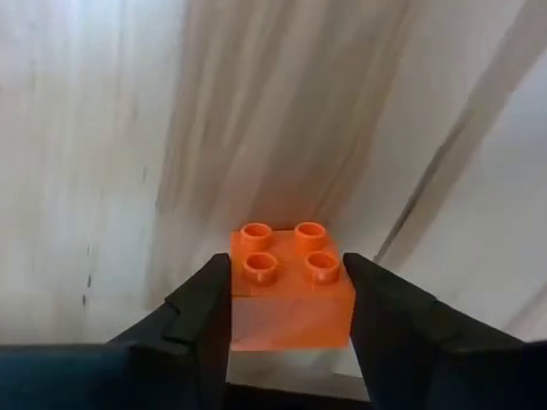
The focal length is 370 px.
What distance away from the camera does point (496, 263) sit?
0.500 ft

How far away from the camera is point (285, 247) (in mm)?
108

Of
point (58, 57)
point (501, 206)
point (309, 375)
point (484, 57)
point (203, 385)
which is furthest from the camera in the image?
point (309, 375)

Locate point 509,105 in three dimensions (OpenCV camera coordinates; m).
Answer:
(0.073, -0.031, 0.119)

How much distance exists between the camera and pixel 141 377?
3.9 cm

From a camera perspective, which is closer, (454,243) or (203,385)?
(203,385)

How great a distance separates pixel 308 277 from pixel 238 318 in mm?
20

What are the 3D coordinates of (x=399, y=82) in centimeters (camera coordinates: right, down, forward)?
(3.6, -3.5, 10.8)

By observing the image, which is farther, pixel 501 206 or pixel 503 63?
pixel 501 206

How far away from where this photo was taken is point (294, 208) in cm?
12.2

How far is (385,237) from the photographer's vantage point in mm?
135

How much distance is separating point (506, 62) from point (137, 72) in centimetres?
10.5

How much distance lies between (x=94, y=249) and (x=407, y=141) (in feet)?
0.348

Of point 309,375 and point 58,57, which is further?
point 309,375

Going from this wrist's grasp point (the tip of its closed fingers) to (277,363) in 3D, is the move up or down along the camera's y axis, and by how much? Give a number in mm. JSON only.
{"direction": "down", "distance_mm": 48}

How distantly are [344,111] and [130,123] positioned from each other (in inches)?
2.41

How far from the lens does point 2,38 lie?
0.085 m

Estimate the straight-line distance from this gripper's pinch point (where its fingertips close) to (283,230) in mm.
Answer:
19

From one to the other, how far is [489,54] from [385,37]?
33 millimetres

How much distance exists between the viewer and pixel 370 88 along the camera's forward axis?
0.108 meters

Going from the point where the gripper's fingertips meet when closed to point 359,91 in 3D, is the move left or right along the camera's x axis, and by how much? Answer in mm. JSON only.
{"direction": "right", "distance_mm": 21}

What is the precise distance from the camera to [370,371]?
8.5 centimetres

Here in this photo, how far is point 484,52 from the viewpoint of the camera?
0.109 metres

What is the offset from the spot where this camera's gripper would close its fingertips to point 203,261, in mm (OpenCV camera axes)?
(-28, -1, 17)

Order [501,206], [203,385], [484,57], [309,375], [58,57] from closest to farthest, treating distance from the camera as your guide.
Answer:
[203,385]
[58,57]
[484,57]
[501,206]
[309,375]

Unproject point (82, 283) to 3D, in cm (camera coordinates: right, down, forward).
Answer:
(-6.5, 2.7, 12.2)

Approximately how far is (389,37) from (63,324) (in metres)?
0.142
